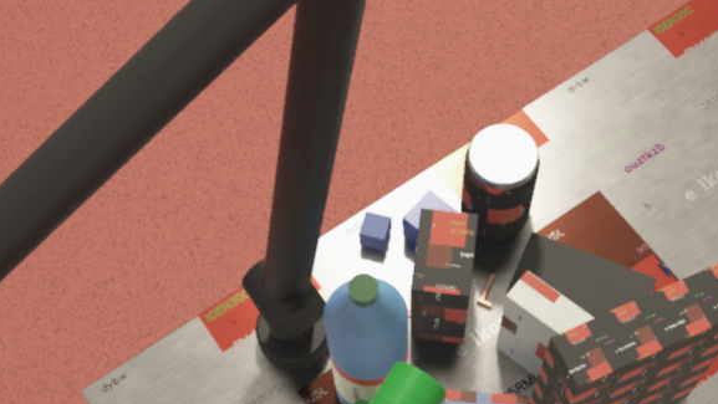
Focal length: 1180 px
What is the range offset of point (696, 215) behind the bottle at (365, 336)? Tell me briefly.

The front-to-back separation from the bottle at (365, 336) back to point (696, 215) is 1.1 ft.

So how far away from us is the box at (534, 321) in this picture? Tell me briefly.

The box at (534, 321) sits 4.2 ft from the camera.

Which is nearer to the camera, would you say: point (133, 34) or point (96, 390)? Tell me briefly.

Between point (133, 34) and point (96, 390), the one that comes first in depth is point (96, 390).

